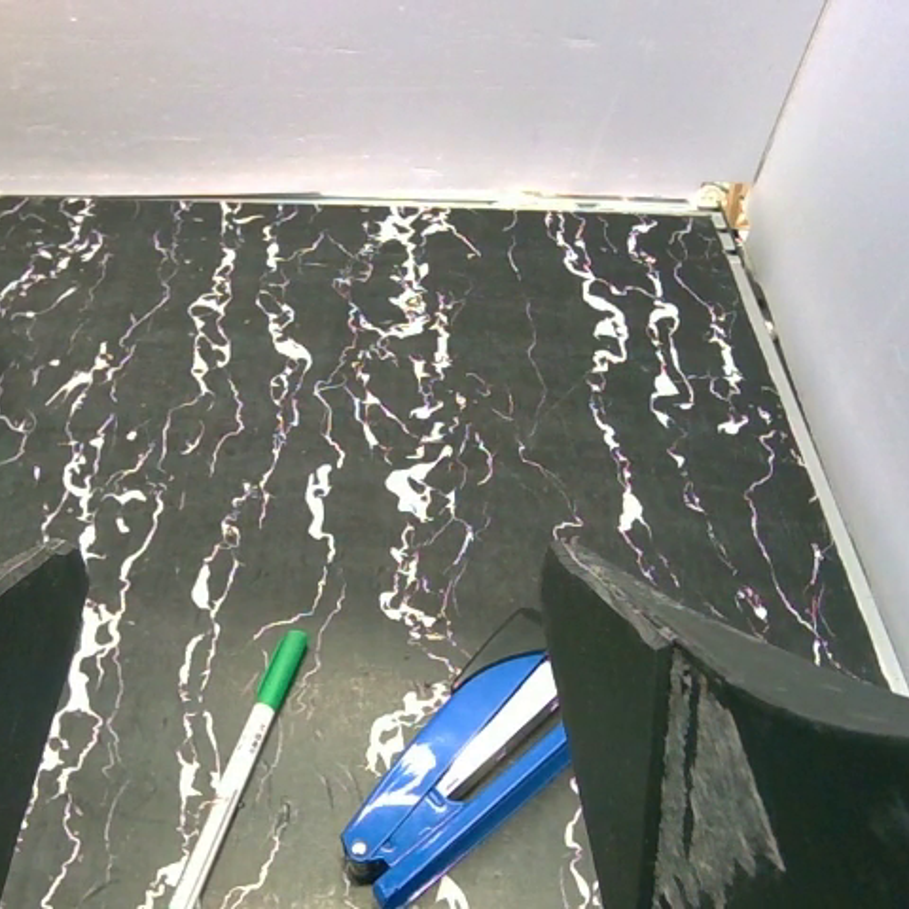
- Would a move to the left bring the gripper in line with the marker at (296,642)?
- Yep.
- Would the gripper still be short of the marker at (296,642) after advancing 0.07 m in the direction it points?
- Yep.
